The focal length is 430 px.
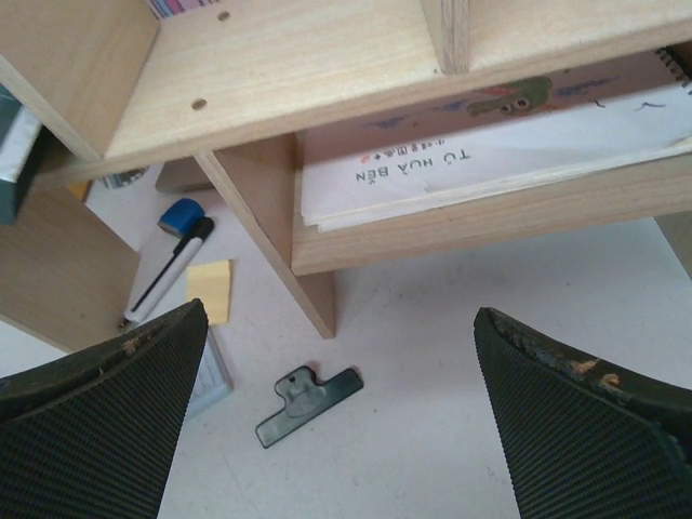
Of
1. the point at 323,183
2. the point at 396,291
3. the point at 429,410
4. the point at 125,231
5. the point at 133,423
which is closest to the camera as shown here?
the point at 133,423

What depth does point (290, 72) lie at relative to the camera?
22.0 cm

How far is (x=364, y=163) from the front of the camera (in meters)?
0.33

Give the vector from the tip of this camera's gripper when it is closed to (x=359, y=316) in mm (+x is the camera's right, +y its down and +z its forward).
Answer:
(16, 33, 267)

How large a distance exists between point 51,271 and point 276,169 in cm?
25.9

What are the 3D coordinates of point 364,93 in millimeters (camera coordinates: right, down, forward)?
(9, -78, 195)

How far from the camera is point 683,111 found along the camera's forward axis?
0.28 m

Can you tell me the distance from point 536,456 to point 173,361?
0.10 m

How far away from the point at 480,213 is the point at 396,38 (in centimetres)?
13.2

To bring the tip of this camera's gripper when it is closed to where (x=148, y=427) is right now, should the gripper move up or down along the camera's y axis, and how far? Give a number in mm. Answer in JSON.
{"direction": "down", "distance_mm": 24}

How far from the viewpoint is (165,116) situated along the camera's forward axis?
22.8 centimetres

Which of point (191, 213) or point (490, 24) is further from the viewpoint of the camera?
point (191, 213)

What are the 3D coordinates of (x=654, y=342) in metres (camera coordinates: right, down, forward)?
(0.247, 0.062, 0.338)

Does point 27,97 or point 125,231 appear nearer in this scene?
point 27,97

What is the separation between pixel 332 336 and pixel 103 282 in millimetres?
268

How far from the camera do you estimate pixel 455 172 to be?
0.30 meters

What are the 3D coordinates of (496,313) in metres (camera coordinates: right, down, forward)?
(0.048, 0.015, 0.134)

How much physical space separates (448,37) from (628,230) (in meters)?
0.32

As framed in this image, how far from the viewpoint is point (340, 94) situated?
7.83 inches

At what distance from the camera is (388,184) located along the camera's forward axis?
31.2cm

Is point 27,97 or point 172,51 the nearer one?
point 27,97

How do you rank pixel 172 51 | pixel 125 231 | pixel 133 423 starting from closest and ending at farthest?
pixel 133 423
pixel 172 51
pixel 125 231

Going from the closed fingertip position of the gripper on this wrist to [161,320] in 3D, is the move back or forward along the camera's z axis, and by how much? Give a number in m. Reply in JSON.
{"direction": "back", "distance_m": 0.028}

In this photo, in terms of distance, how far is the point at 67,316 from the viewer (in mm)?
418

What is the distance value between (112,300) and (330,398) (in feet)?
0.93

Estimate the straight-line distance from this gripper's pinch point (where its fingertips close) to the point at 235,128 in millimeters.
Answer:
115

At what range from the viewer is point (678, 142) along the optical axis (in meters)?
0.26
